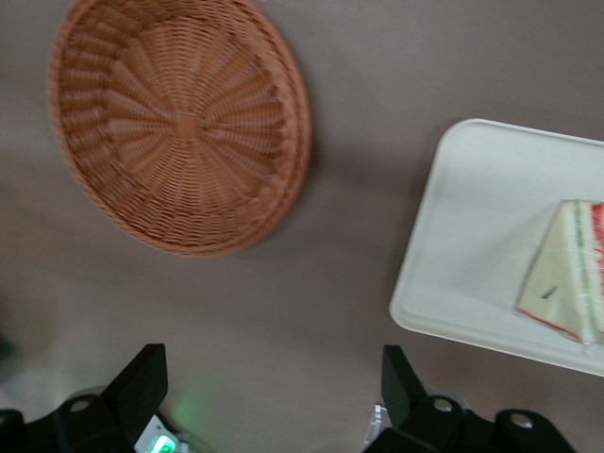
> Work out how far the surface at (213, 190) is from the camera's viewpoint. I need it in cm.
About 44.7 centimetres.
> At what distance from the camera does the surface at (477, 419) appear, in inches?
The surface at (477, 419) sits about 4.1 inches away.
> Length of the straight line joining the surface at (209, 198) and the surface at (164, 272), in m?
approx 0.147 metres
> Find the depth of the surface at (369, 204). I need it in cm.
42.8 centimetres or so.
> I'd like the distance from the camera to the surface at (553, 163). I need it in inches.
Close to 14.7 inches.
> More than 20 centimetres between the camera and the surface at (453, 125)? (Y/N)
Y.
